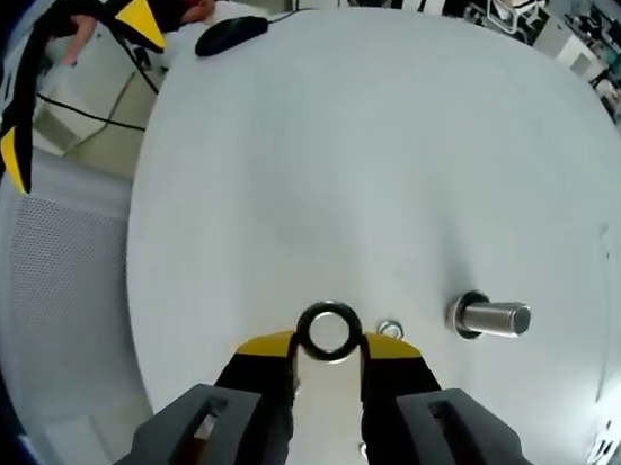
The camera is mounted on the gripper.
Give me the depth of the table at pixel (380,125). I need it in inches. 8 in
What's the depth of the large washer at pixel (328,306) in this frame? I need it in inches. 5 in
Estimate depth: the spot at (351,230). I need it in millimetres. 170 mm
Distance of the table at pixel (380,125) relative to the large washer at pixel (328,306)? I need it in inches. 6 in
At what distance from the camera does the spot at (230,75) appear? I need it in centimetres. 23 cm
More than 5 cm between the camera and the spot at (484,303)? yes
